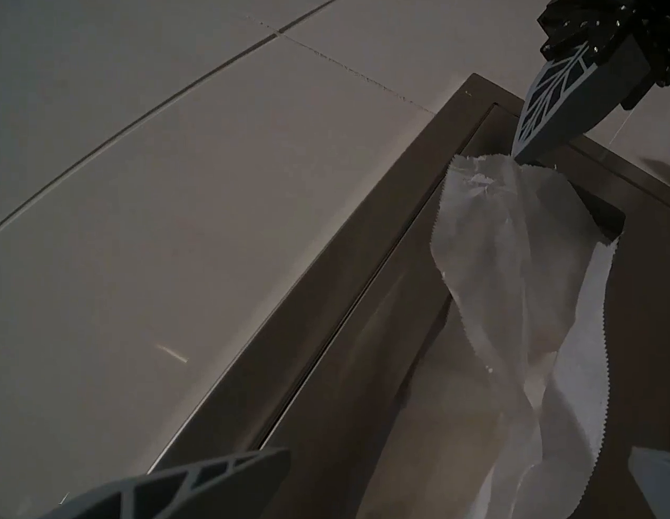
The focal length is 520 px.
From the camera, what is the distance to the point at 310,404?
19.2 centimetres

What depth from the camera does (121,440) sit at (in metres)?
0.180

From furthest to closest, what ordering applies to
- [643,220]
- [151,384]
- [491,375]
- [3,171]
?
[643,220]
[3,171]
[491,375]
[151,384]

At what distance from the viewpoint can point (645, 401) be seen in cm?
21.8

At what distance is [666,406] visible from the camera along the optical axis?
21.8 cm

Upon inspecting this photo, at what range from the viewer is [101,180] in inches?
9.87

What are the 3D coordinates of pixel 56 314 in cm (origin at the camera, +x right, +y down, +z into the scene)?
(-10.8, 2.0, 20.6)

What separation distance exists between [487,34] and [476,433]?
1.134ft

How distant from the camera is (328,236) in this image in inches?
9.99

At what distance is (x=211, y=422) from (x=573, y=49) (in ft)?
0.842

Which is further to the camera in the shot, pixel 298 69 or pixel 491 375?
pixel 298 69

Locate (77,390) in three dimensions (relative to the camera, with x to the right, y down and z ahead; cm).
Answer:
(-9.3, 4.5, 18.9)

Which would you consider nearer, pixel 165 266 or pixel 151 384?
pixel 151 384

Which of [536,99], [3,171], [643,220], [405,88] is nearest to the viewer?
[3,171]

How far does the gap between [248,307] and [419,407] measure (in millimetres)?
83

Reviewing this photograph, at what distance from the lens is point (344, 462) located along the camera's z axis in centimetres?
18.1

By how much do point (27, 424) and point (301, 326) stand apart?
0.103 m

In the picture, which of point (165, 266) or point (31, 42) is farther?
point (31, 42)

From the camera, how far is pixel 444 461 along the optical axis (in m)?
0.198

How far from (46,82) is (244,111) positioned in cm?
10.7

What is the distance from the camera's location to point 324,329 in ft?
0.701

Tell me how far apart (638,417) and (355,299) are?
0.145 meters

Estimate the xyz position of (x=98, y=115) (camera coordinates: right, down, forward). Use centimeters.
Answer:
(-12.1, -7.4, 27.7)
